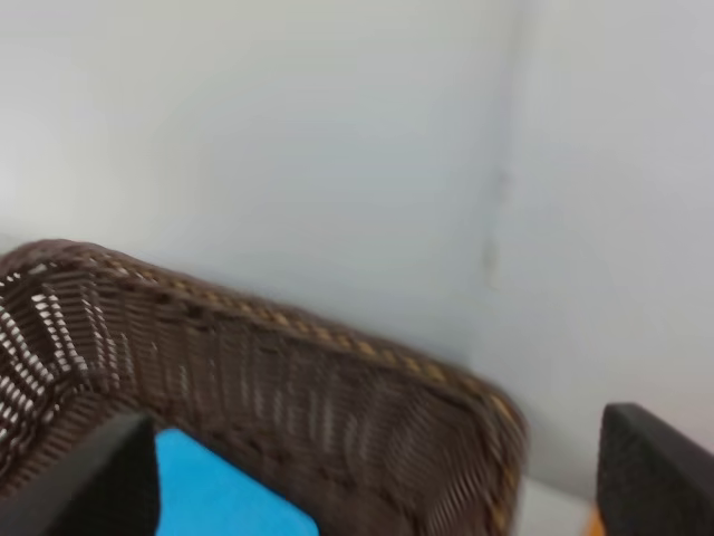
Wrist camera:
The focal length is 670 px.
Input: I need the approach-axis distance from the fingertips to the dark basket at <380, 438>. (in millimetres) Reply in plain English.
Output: The axial distance from the jaws to the dark basket at <380, 438> is 244 millimetres.
